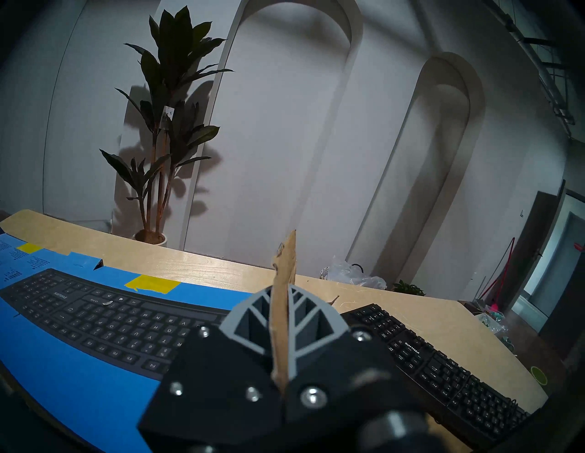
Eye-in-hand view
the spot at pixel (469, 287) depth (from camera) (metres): 2.607
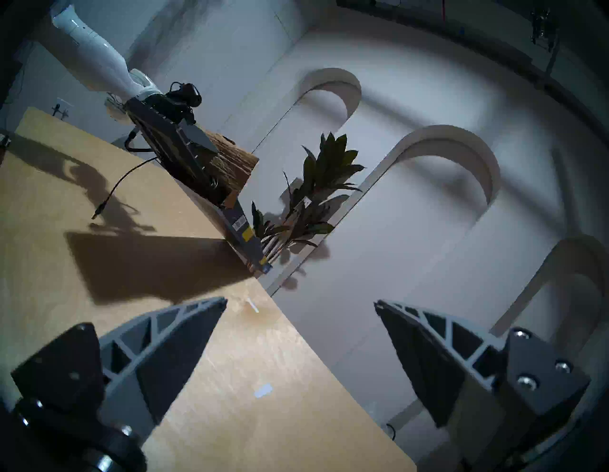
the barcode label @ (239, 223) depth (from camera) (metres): 0.450
